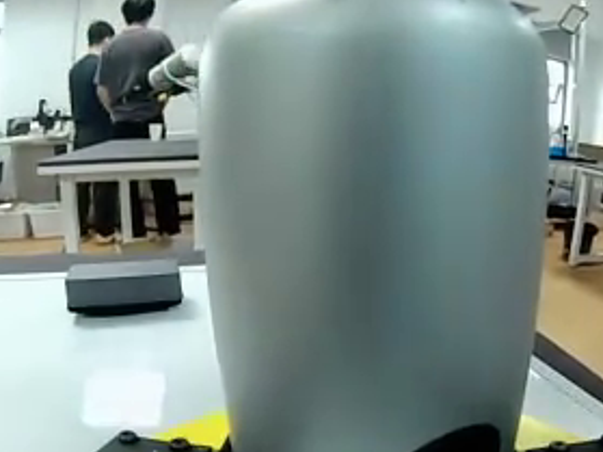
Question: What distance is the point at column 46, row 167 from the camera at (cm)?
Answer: 141.2 cm

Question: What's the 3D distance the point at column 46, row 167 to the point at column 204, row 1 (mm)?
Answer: 3816 mm

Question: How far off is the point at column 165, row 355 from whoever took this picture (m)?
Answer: 0.325 m

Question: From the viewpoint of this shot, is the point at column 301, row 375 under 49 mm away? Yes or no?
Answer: no

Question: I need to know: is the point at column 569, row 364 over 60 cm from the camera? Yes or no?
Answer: no

